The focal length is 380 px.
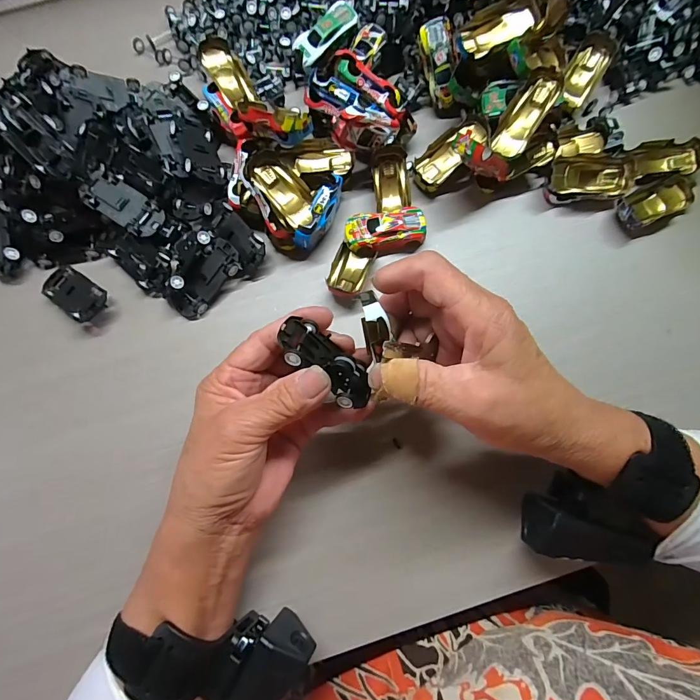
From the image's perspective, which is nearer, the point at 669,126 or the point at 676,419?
the point at 676,419

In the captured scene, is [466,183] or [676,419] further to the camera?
[466,183]

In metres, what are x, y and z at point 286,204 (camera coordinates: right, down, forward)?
(-0.049, -0.114, 0.301)

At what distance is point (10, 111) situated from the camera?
27.3cm

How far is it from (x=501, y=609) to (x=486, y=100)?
15.50 inches

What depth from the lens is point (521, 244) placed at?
307mm

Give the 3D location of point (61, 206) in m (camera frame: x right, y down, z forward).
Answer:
(-0.223, -0.110, 0.302)

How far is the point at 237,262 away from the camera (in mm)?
295

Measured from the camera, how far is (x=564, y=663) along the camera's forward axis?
0.18 metres

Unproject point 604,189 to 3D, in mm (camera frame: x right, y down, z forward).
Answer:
(207, -130, 307)

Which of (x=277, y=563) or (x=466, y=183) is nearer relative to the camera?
(x=277, y=563)

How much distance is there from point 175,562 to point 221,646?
58 millimetres

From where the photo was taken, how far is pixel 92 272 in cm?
31.0

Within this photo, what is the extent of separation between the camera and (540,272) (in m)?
0.30

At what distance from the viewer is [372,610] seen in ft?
0.83

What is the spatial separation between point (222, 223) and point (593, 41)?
34.4 cm

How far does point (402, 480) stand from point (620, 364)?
0.622ft

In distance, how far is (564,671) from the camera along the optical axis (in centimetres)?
18.1

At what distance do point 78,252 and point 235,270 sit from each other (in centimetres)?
13.0

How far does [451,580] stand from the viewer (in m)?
0.25
